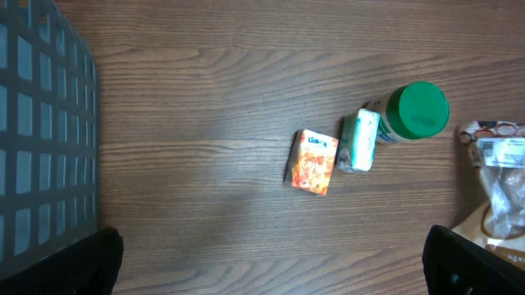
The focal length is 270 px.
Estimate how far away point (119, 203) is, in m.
0.325
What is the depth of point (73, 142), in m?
0.231
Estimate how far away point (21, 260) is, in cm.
15.9
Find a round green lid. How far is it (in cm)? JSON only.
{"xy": [418, 111], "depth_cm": 30.1}
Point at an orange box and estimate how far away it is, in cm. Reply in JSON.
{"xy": [314, 148], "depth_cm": 33.7}
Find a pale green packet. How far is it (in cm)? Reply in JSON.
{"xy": [356, 148], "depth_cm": 32.3}
